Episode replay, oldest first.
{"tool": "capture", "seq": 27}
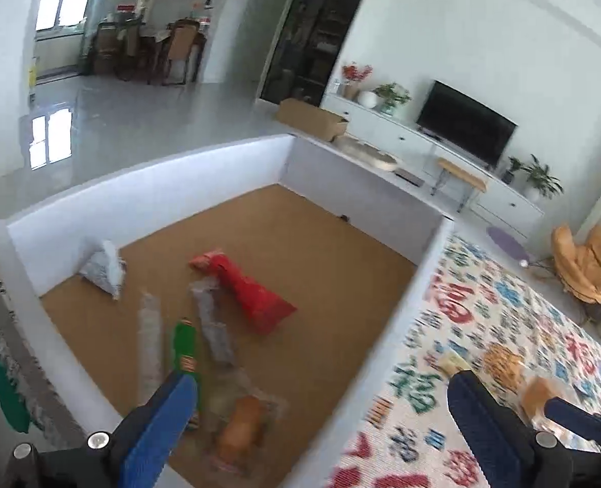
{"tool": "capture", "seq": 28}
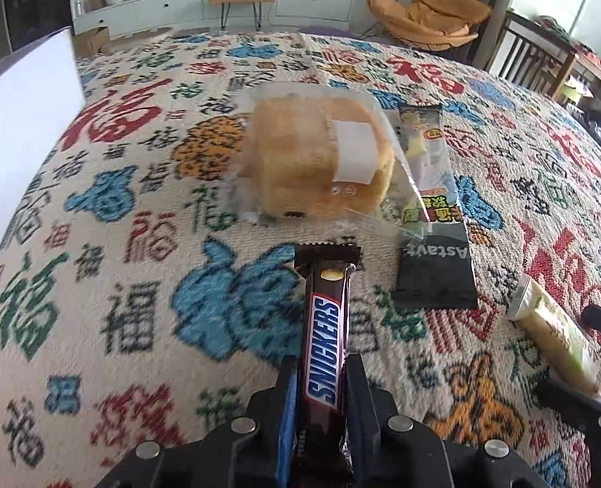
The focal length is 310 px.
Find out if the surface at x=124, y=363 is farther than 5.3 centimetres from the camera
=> Yes.
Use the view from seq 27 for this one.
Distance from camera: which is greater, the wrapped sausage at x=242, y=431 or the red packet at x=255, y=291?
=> The more distant is the red packet.
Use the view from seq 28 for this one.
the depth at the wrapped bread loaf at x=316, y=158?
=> Looks like 14.6 centimetres.
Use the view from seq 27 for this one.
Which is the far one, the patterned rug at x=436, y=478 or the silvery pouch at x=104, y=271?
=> The silvery pouch is deeper.
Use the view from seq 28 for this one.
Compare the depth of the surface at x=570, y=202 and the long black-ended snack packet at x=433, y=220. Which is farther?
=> It's the surface at x=570, y=202.
